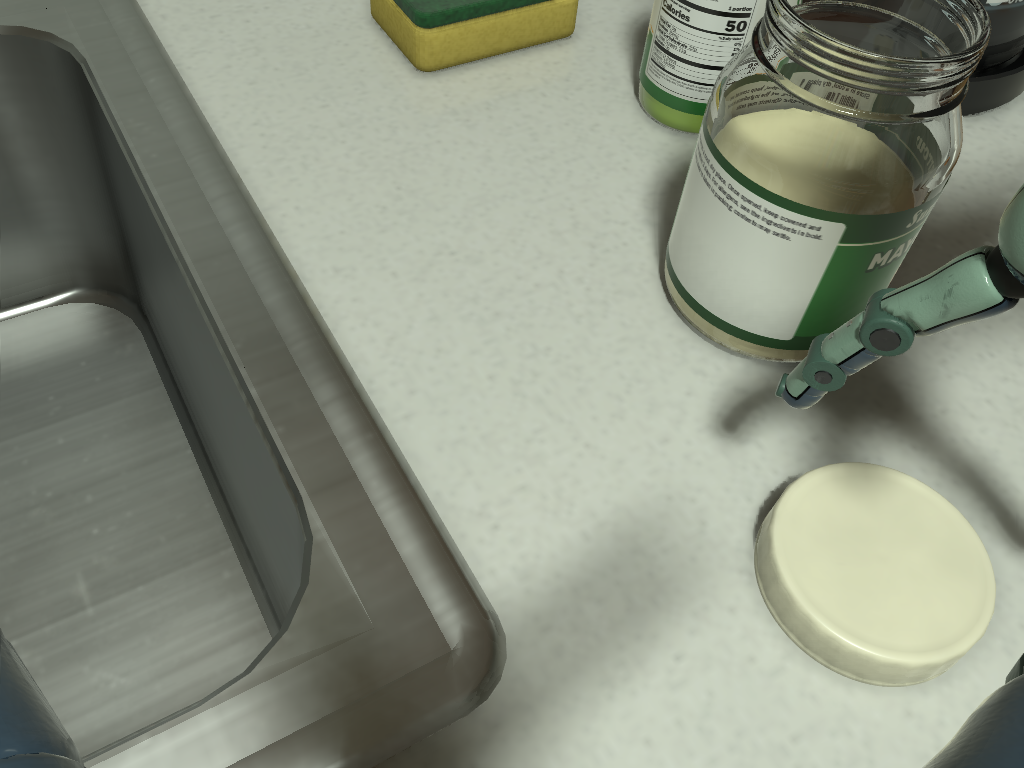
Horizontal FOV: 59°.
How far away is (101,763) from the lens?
238 mm

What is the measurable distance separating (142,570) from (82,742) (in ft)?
0.279

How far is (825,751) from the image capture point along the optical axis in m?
0.256

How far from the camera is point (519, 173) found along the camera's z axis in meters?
0.406

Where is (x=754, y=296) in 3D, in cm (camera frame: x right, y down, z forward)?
(8.6, -3.1, 31.9)

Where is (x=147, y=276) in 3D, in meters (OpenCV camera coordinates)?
(-0.193, -0.057, 0.475)

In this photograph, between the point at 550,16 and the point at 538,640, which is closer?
the point at 538,640

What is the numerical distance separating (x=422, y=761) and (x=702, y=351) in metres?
0.183

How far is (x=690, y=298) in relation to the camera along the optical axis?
34.2 cm

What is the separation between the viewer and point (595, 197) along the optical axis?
0.399 m

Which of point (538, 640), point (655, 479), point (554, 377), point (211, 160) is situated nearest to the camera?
point (538, 640)

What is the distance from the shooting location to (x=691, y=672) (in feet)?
0.877

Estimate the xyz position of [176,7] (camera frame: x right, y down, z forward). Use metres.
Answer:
(-0.176, -0.198, 0.470)

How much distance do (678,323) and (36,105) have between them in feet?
1.185

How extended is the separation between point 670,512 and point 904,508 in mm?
74

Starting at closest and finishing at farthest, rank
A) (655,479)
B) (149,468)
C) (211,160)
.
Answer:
(655,479), (211,160), (149,468)

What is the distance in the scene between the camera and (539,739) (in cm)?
25.2

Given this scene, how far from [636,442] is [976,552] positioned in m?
0.113

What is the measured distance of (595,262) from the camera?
1.226ft

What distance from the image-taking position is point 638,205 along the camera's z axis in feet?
1.306

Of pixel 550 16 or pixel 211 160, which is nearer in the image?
pixel 211 160

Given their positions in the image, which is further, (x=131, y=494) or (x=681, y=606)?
(x=131, y=494)

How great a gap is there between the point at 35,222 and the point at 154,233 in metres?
0.184
